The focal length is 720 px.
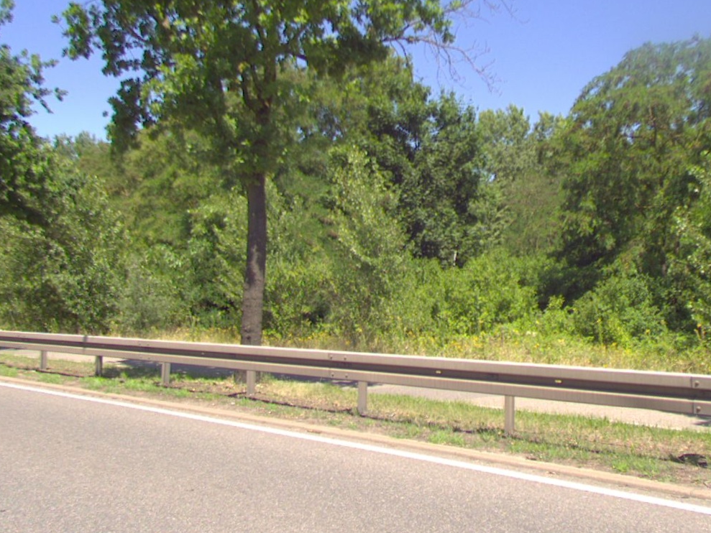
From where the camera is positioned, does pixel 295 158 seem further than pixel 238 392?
Yes

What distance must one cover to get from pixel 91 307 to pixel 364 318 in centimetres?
1226

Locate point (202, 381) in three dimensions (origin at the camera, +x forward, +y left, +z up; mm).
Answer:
(11659, 2443, -1789)

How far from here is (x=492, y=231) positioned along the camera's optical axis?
136 ft

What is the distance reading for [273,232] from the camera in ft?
72.6

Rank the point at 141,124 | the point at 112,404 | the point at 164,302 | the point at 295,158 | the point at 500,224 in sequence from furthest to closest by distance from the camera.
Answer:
the point at 500,224, the point at 164,302, the point at 141,124, the point at 295,158, the point at 112,404

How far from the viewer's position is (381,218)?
60.4 ft

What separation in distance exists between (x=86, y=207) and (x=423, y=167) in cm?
1224

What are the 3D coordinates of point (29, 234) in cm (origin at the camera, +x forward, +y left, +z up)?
(2501, 1101, 103)

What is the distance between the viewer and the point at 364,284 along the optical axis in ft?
61.4

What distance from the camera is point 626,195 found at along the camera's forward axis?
2248 cm

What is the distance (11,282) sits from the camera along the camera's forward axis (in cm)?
2589

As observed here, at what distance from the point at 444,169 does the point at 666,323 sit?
39.9 feet

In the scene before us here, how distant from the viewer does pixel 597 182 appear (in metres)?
22.2

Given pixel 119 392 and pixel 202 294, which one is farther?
pixel 202 294

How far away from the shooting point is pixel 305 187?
28790 mm

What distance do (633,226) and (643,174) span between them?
5.04 ft

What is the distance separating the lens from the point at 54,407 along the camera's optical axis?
9600 mm

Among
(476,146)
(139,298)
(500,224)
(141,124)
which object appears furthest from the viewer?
(500,224)

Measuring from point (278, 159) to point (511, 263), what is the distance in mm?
14416

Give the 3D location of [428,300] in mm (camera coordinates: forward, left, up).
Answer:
(20905, -2152, -967)

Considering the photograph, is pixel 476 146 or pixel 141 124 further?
pixel 476 146

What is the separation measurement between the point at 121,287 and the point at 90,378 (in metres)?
13.7
